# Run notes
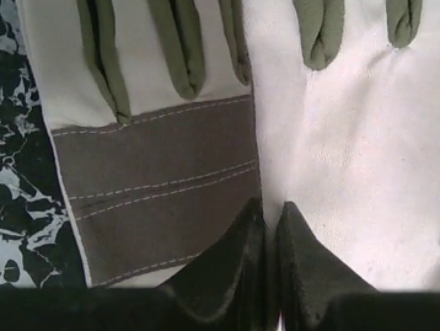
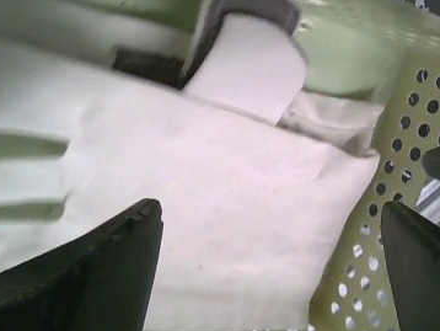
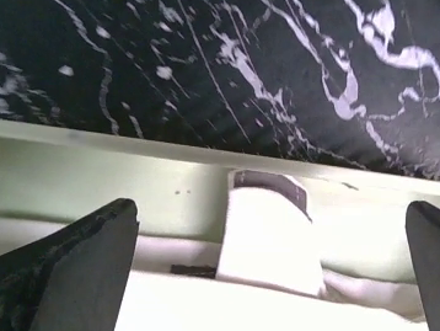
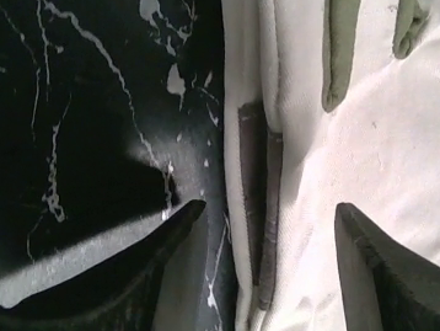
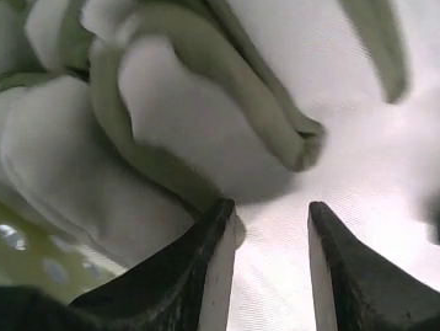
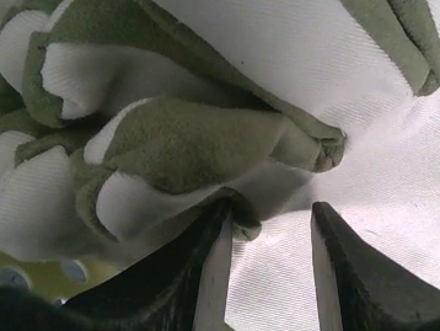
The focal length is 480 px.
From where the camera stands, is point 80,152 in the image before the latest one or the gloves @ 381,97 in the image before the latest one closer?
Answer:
point 80,152 in the image before the latest one
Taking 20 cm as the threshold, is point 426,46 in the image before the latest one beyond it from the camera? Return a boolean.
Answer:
false
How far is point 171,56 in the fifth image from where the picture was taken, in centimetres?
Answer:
12.8 cm
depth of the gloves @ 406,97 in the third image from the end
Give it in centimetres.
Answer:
17.0 cm
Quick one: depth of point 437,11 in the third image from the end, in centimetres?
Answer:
15.8 cm
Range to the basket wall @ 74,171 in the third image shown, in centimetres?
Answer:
25.4 cm
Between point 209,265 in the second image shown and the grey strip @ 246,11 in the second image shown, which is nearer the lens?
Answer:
the grey strip @ 246,11 in the second image shown
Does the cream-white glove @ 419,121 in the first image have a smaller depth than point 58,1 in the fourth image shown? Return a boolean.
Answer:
false
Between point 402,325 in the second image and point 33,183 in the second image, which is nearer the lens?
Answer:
point 402,325 in the second image
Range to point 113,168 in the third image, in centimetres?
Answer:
25.6 cm
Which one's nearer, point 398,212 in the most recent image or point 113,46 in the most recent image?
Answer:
point 113,46 in the most recent image
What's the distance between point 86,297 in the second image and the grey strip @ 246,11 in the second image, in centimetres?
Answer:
12.9 cm
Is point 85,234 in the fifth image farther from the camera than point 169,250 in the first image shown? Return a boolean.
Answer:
false
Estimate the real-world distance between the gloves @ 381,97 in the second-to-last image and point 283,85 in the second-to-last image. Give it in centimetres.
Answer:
3.2 cm
